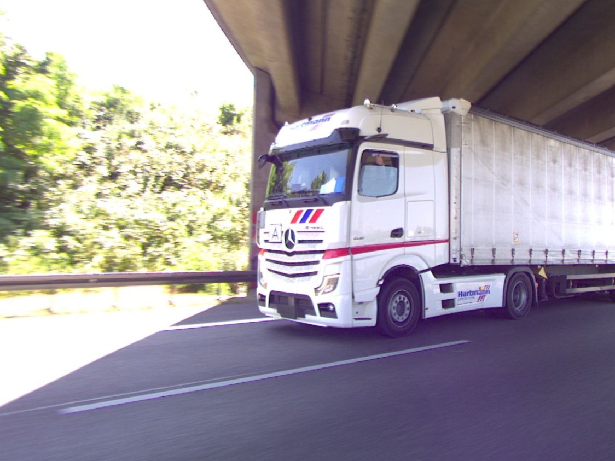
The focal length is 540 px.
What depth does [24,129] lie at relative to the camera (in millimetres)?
16214

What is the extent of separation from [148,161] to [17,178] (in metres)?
5.70

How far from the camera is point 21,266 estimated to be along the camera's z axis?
45.1 ft

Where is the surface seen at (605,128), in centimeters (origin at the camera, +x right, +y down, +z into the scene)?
(969, -319, 1727)

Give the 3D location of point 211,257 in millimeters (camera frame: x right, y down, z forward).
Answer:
(-2826, 786, 16266)

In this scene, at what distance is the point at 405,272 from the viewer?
10.0 meters

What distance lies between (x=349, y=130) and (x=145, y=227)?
10.4m

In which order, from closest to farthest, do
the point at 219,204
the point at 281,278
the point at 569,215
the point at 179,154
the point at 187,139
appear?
1. the point at 281,278
2. the point at 569,215
3. the point at 219,204
4. the point at 179,154
5. the point at 187,139

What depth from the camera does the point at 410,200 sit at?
29.4 feet

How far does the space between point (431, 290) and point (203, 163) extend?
15.0 m

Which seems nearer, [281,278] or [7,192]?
[281,278]

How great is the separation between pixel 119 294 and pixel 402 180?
8337 millimetres

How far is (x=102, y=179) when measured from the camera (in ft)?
63.7

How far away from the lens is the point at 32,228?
15193 millimetres

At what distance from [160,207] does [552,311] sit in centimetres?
1270

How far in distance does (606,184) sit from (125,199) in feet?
49.9

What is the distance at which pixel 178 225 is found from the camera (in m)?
18.6

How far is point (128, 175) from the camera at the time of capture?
20.1m

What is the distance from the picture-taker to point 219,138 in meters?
25.3

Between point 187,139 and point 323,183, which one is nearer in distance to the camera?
point 323,183

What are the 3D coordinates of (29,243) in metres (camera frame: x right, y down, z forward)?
(-7.31, 0.33, 14.73)

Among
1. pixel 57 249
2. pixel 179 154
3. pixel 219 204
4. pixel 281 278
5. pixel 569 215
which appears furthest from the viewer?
pixel 179 154
